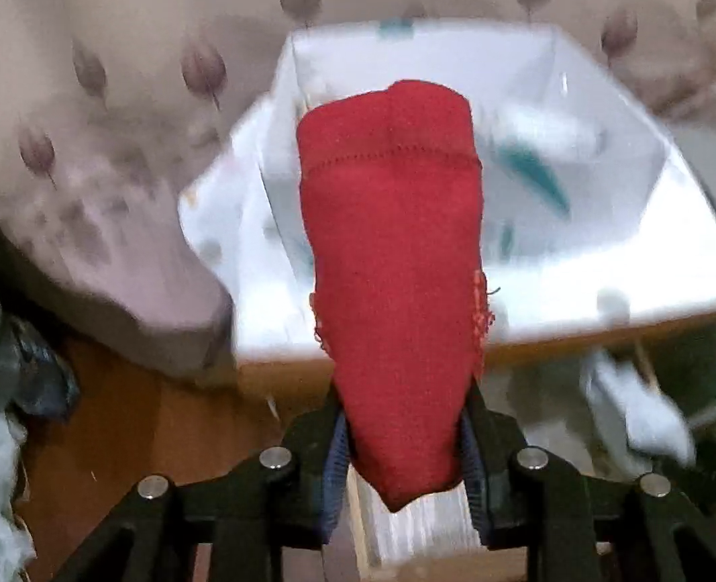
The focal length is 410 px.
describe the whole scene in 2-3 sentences A two-fingered black gripper is pinching a red fabric item with loose threads on both sides. Behind it, an open white container sits on a white-topped surface with a wooden edge. A fabric with a tulip-like flower print is at the back and left, and reddish-brown floor shows at lower left.
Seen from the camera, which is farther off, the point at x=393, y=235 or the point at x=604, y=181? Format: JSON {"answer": "point at x=604, y=181"}
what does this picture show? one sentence It shows a gripper's-eye view of a red cloth item held between two black fingers, with a white open container and flower-patterned fabric behind it.
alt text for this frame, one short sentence A black gripper holds a red, sock-like piece of fabric in front of an open white container.
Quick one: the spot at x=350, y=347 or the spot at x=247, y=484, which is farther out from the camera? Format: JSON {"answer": "spot at x=350, y=347"}
